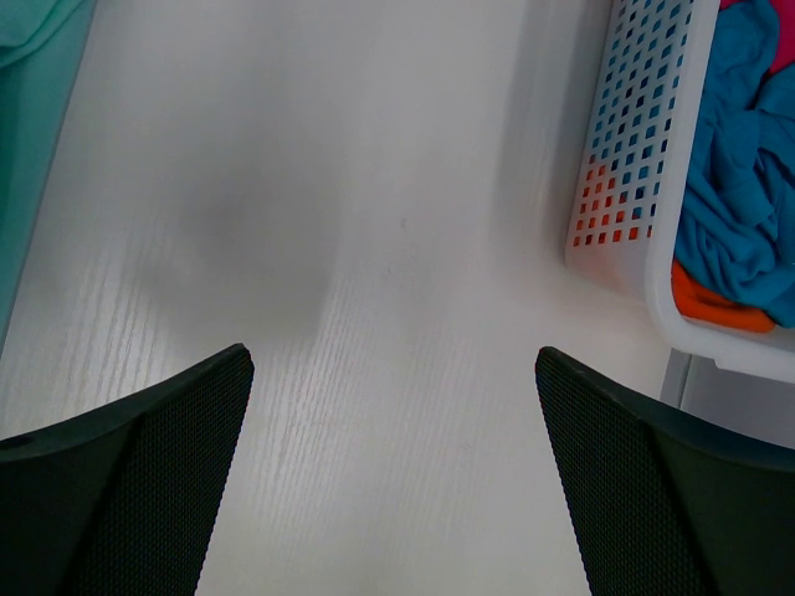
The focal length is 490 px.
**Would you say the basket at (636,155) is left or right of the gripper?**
right

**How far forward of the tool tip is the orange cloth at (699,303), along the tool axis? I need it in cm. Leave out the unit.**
9.2

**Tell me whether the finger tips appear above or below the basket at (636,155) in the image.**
below

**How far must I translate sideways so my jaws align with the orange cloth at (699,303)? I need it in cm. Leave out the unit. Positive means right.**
+17.3

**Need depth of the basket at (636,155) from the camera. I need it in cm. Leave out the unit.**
25.0

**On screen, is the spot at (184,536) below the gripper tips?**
yes

